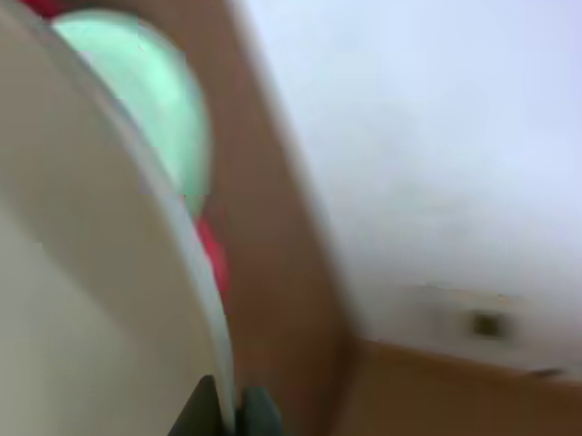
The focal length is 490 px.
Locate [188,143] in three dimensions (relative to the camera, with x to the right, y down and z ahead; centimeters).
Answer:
(-8.4, -6.1, 38.7)

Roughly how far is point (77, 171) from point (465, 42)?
413 millimetres

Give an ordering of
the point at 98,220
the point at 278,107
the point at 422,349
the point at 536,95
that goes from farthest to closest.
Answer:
1. the point at 422,349
2. the point at 278,107
3. the point at 536,95
4. the point at 98,220

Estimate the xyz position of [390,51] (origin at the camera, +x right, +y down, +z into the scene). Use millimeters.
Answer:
(91, -156, 471)

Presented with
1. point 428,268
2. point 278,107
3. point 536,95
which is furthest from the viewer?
point 428,268

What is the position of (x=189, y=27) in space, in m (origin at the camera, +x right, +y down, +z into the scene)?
(-0.092, -0.172, 0.431)

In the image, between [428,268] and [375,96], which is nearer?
[375,96]

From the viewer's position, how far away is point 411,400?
878mm

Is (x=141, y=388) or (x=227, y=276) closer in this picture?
(x=141, y=388)

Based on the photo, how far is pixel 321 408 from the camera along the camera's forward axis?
82.5cm

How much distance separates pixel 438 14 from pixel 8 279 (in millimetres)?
412

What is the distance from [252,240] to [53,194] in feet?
1.511

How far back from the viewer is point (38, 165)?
10.7 cm

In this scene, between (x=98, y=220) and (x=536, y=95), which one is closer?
(x=98, y=220)

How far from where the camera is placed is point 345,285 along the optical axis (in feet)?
2.821

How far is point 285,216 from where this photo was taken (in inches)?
25.17

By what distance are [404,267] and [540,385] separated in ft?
1.046

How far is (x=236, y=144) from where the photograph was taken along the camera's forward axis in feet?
1.693

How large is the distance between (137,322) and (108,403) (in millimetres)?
25

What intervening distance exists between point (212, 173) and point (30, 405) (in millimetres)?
370

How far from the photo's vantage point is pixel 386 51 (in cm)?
47.2

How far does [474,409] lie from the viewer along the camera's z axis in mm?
840

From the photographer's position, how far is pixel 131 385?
0.113 meters
